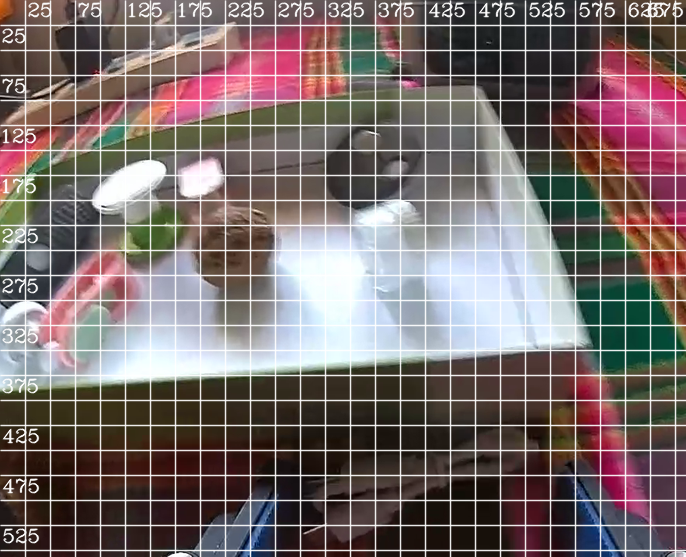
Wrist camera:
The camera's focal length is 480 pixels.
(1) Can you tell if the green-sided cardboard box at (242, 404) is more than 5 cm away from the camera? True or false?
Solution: true
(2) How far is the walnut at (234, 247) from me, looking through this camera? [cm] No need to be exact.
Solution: 16
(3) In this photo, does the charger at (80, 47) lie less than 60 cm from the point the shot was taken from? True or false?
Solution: true
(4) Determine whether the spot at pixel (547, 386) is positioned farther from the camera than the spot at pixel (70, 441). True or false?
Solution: false
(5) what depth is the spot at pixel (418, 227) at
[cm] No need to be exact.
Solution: 15
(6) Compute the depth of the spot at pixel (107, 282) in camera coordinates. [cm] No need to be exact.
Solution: 17
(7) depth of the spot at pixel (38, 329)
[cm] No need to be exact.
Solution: 16
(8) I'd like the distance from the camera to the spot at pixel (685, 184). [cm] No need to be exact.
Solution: 19
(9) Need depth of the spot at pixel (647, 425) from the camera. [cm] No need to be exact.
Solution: 11
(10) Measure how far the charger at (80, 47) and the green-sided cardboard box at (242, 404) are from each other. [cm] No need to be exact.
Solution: 44
